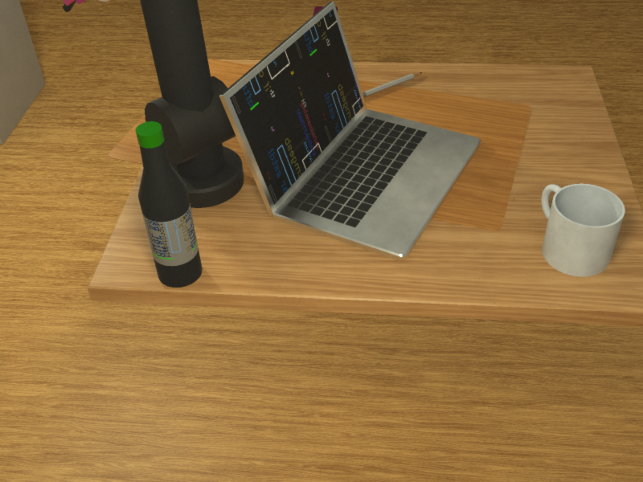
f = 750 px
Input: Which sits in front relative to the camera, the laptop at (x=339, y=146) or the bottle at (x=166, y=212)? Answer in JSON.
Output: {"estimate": "bottle"}
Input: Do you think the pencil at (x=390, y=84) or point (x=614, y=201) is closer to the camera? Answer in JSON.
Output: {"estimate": "point (x=614, y=201)"}
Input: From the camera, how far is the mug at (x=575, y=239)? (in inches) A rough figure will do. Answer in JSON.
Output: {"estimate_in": 38}
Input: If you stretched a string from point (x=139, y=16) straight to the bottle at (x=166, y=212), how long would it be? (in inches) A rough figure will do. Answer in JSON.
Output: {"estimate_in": 108}
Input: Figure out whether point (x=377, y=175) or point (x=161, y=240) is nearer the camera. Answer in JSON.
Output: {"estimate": "point (x=161, y=240)"}
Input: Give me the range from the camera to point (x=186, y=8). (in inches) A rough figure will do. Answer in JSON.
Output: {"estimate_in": 37}
